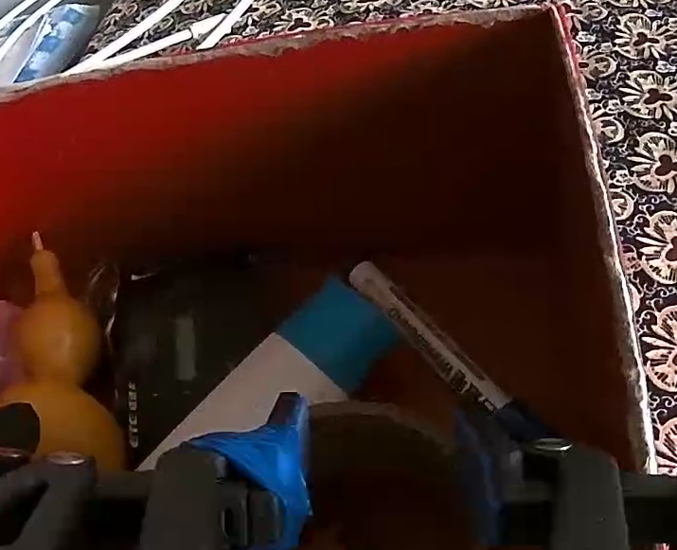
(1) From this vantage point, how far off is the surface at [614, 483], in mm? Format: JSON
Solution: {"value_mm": 79}
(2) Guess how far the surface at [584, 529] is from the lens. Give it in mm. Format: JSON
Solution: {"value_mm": 70}
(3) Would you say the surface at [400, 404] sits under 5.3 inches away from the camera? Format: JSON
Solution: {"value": false}
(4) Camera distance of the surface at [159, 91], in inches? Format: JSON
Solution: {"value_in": 10}
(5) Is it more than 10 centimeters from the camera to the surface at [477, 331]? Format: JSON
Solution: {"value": true}
